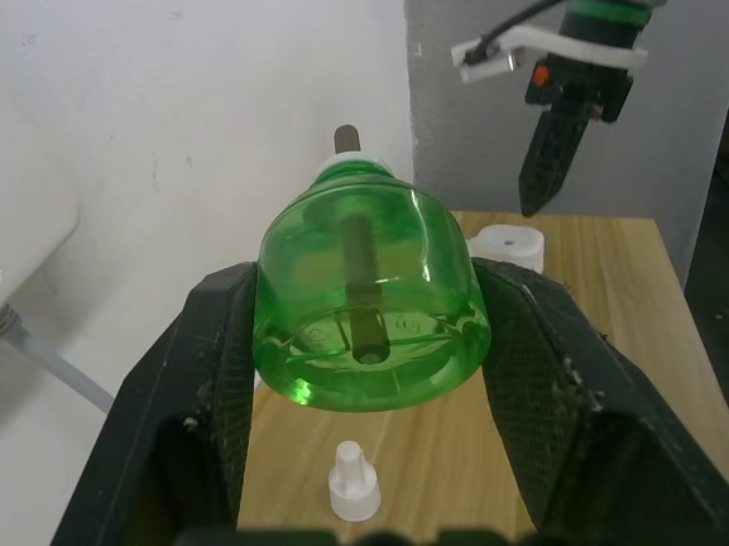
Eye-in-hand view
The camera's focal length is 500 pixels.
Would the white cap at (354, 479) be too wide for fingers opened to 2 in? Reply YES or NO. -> NO
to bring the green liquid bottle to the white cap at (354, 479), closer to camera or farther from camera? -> farther
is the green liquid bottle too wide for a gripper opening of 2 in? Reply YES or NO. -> NO
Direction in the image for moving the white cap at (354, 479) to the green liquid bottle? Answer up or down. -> up
